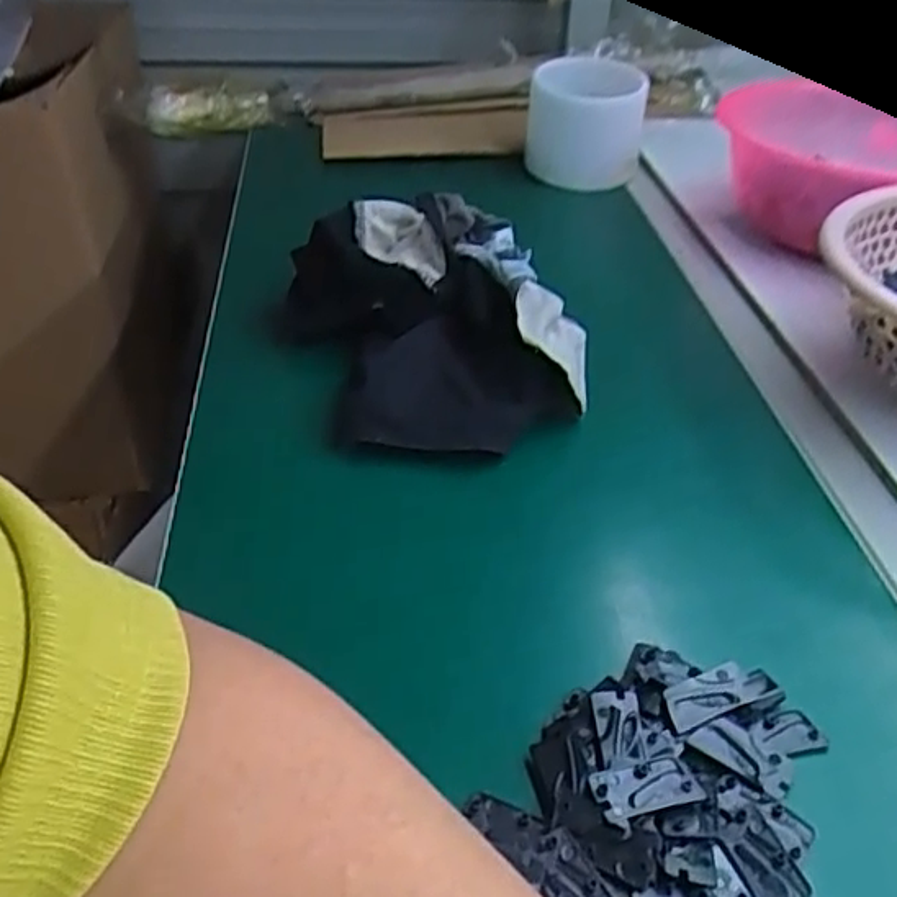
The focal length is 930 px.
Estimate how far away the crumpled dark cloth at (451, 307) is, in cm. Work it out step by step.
Edge pixels: (282, 330), (585, 330)
Actual size ≈ 16.1 cm
Size in the image = 585 - 282 = 303 px
Depth = focal length * actual size / size in the image = 930 * 16.1 / 303 = 49.4 cm
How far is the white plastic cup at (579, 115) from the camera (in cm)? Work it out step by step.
Edge pixels: (586, 54), (586, 192)
Actual size ≈ 10.8 cm
Size in the image = 192 - 54 = 138 px
Depth = focal length * actual size / size in the image = 930 * 10.8 / 138 = 72.8 cm
